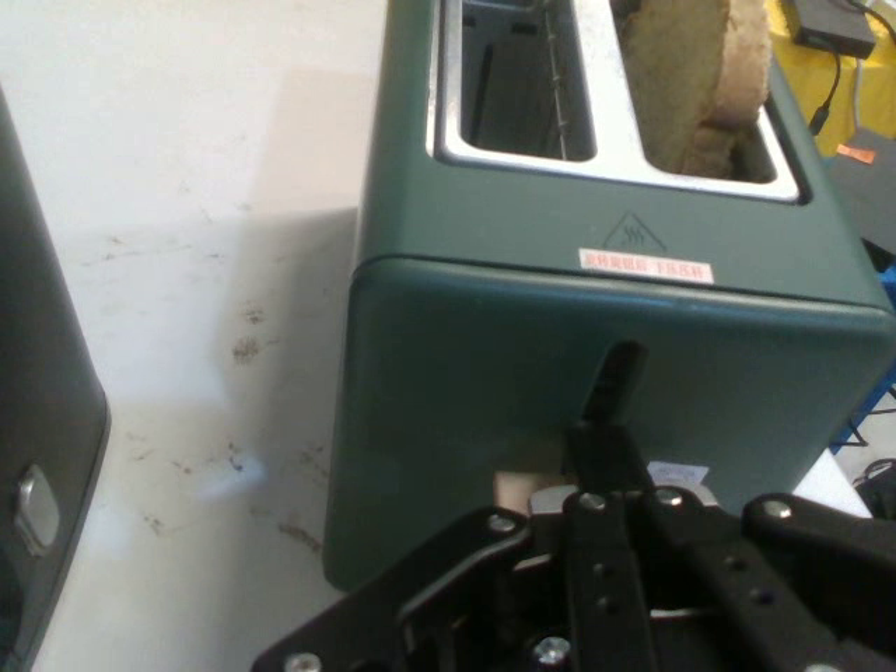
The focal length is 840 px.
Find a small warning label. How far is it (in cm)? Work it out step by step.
Position in the image: (595, 259)
Edge pixels: (580, 258), (712, 274)
Span in the image = sqrt((712 - 580)^2 + (274 - 258)^2) = 133 px
Physical span ≈ 3.0 cm
Depth = focal length * physical span / span in the image = 840 * 3.0 / 133 = 18.9 cm
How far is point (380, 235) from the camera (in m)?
0.184
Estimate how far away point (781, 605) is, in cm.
10.5
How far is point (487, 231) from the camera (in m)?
0.186
